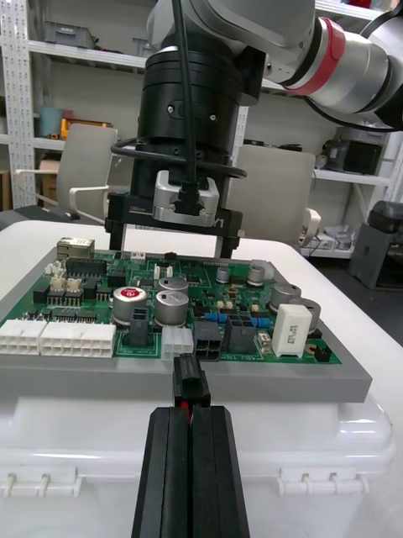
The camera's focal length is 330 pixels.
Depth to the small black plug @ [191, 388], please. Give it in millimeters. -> 117 millimeters
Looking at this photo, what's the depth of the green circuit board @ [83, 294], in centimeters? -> 20.7 centimeters
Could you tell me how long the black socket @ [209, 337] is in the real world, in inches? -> 0.8 inches
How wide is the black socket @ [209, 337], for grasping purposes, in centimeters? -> 1.3 centimeters
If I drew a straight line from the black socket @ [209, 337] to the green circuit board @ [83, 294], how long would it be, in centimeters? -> 9.3 centimeters
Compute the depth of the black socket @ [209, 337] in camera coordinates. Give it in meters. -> 0.159 meters
